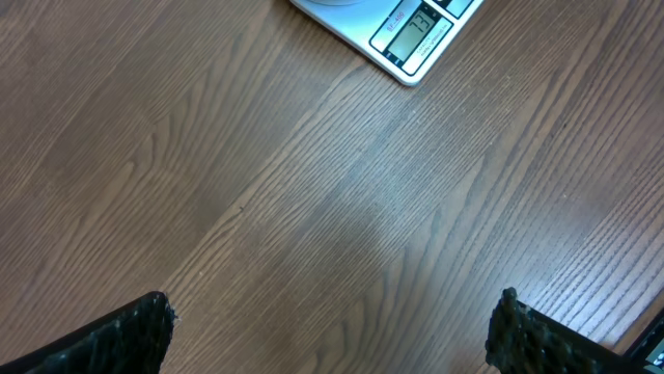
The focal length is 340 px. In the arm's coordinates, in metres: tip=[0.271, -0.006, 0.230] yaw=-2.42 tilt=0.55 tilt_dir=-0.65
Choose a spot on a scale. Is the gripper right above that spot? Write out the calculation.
Scale: at (402, 31)
Going straight down, the gripper lands at: (361, 243)
Error right in the picture ~ 0.038 m
Error up in the picture ~ 0.207 m
Picture right, in the arm's axes = (cos(yaw), sin(yaw)) = (cos(-2.42), sin(-2.42)) = (-0.751, -0.661)
Picture up, in the arm's axes = (-sin(yaw), cos(yaw)) = (0.661, -0.751)
Move = error right * picture right + error up * picture up = 0.038 * (-0.751, -0.661) + 0.207 * (0.661, -0.751) = (0.108, -0.181) m
Goal = tip + move = (0.271, -0.006) + (0.108, -0.181) = (0.379, -0.187) m
Distance to move = sqrt(0.108**2 + (-0.181)**2) = 0.211 m
Lined up (within 0.02 m)? 0.211 >= 0.02, so no
